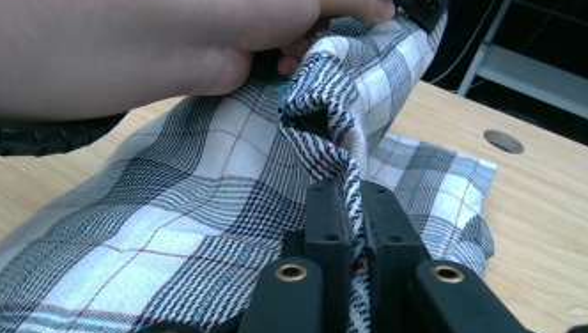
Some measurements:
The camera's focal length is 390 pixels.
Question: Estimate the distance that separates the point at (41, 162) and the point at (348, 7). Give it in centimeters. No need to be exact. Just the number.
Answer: 25

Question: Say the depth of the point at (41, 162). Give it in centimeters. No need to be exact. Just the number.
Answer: 29

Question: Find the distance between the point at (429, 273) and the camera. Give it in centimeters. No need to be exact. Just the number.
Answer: 7

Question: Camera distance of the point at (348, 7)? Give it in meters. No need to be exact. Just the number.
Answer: 0.22

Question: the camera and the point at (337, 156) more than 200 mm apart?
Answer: no

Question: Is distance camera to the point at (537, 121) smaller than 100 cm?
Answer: no

